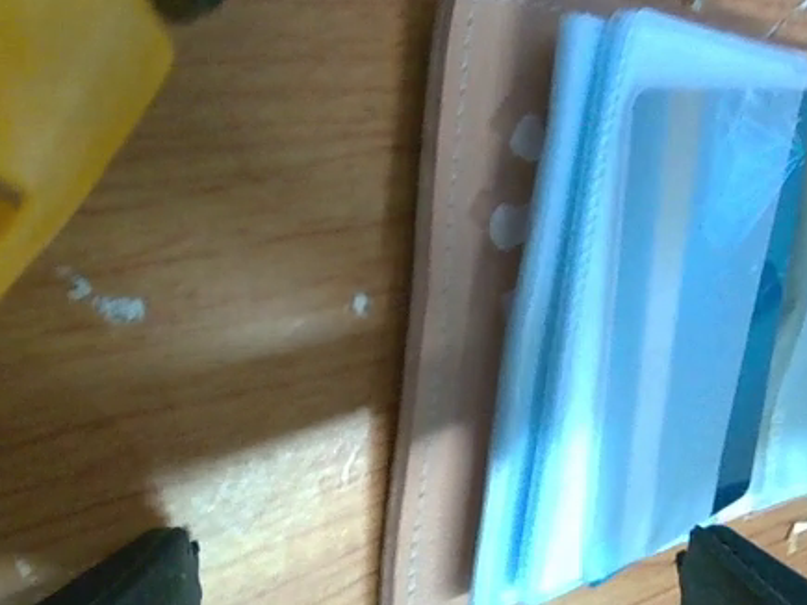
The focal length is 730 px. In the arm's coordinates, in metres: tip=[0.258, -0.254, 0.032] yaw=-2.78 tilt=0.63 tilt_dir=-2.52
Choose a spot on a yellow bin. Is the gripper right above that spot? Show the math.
Yellow bin: at (4, 45)
Where the gripper would land: (355, 502)
Error right in the picture ≈ -0.041 m
Error up in the picture ≈ 0.063 m
Picture right, in the arm's axes = (cos(yaw), sin(yaw)) = (cos(-2.78), sin(-2.78)) = (-0.935, -0.354)
Picture up, in the arm's axes = (-sin(yaw), cos(yaw)) = (0.354, -0.935)
Move = error right · picture right + error up · picture up = -0.041 · (-0.935, -0.354) + 0.063 · (0.354, -0.935) = (0.061, -0.044) m
New position = tip + move = (0.258, -0.254) + (0.061, -0.044) = (0.319, -0.298) m
Length of the move = √(0.061² + (-0.044)²) = 0.075 m
Lined up (within 0.02 m)? 0.075 ≥ 0.02, so no
